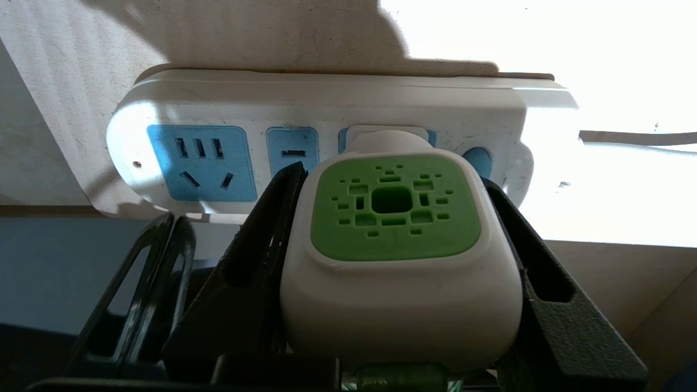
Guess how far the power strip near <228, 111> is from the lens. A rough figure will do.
12 centimeters

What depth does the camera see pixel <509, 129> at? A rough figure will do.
12 centimeters

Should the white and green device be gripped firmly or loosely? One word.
Firmly

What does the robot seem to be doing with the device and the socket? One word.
Plugging

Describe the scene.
A black gripper holds a white device with a green, perforated top in front of a white power strip with blue socket areas. The strip rests against a pale surface, with a cord running off to the right. Bright light falls on the right side, while shadows cover much of the rest.

